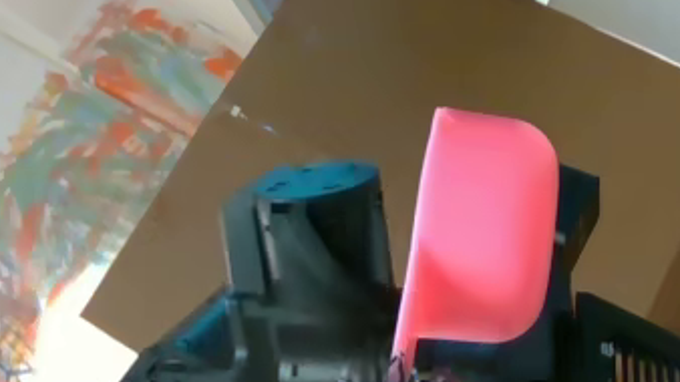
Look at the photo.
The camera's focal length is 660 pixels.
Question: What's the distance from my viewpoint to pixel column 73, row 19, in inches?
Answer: 109.5in

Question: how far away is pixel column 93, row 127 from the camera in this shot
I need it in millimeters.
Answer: 2707mm

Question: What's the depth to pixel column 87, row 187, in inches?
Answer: 105.1in

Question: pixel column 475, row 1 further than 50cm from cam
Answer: yep

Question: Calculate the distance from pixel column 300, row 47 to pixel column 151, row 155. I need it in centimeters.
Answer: 167.6cm

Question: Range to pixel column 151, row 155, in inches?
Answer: 104.6in

